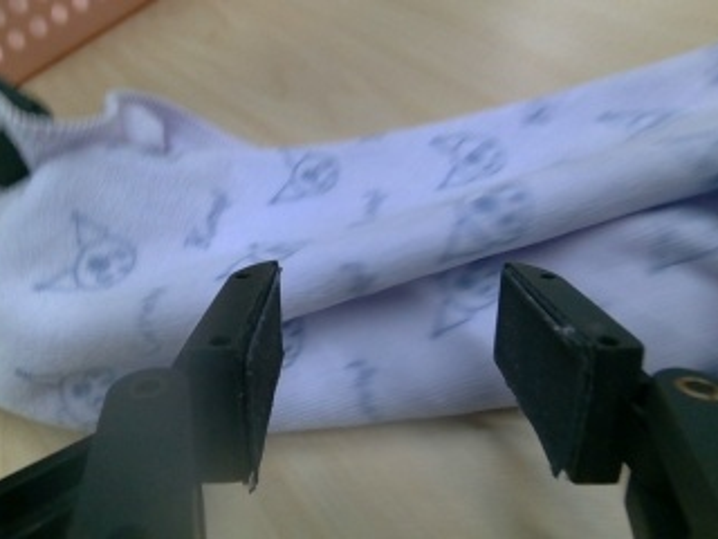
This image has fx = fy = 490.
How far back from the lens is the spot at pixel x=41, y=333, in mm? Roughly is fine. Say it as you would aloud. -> One hundred forty-five millimetres
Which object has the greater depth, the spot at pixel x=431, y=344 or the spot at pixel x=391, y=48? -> The spot at pixel x=391, y=48
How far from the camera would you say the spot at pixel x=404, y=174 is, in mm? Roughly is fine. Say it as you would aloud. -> One hundred seventy-six millimetres
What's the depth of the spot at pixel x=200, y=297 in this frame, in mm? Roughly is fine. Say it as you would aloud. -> One hundred forty millimetres
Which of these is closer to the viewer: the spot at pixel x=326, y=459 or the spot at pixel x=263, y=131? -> The spot at pixel x=326, y=459
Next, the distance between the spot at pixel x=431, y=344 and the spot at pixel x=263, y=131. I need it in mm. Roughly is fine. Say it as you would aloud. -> One hundred thirty-four millimetres
